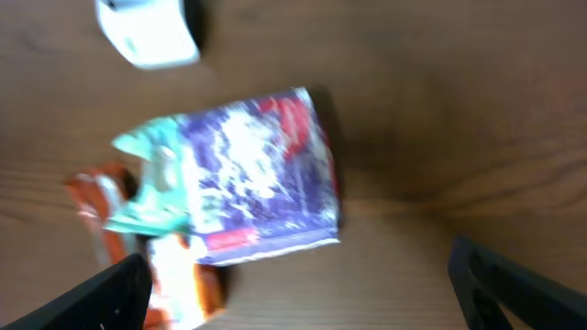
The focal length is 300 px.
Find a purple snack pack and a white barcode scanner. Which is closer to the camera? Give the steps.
Purple snack pack: pixel (263, 205), depth ~ 22.3 cm
White barcode scanner: pixel (143, 26), depth ~ 29.6 cm
Compare the depths: 22.3 < 29.6
Closer: purple snack pack
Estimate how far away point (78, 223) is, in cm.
30.6
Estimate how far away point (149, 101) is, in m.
0.337
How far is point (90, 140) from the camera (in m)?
0.333
